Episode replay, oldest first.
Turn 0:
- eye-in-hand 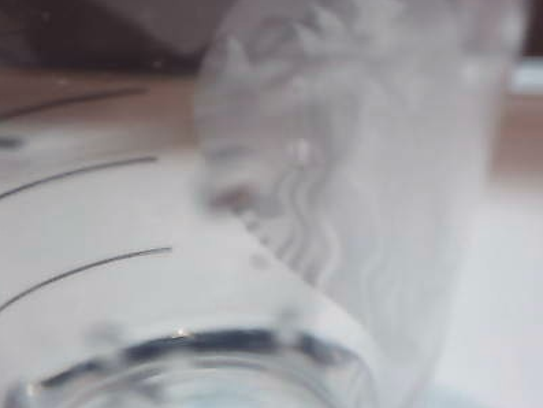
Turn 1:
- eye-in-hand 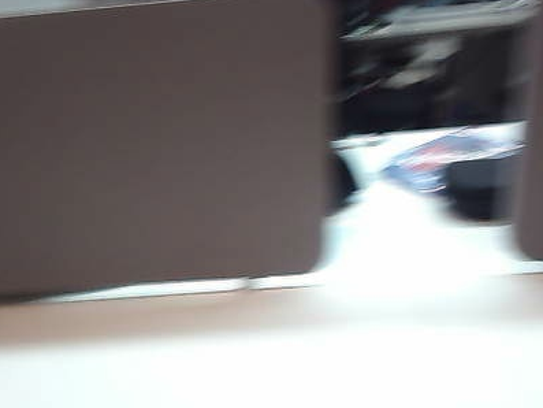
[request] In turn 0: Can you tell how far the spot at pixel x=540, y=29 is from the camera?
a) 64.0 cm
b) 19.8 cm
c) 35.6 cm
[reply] c
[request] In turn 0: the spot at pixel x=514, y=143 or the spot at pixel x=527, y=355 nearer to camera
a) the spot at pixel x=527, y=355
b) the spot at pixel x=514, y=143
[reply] a
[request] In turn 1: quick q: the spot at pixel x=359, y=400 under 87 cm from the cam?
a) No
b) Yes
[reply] b
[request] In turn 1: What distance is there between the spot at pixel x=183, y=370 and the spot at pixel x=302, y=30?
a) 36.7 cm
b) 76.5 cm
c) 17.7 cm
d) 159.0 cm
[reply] a
